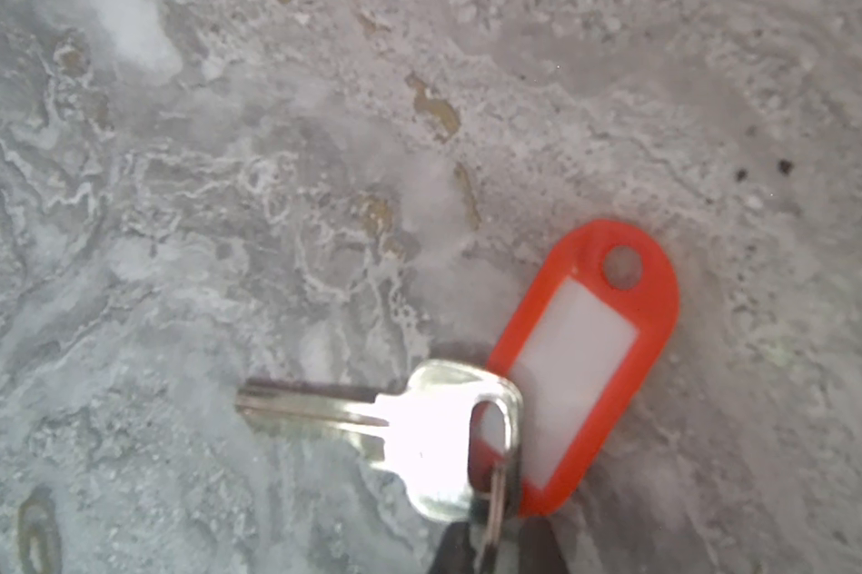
Which way should the red-orange tag at (589, 329) slide to reach the farther side edge of the photo, right or left?
left
The red-orange tag at (589, 329) should sit in the middle of the final image. Trimming is not allowed, only adding canvas: which side, right or left?
right
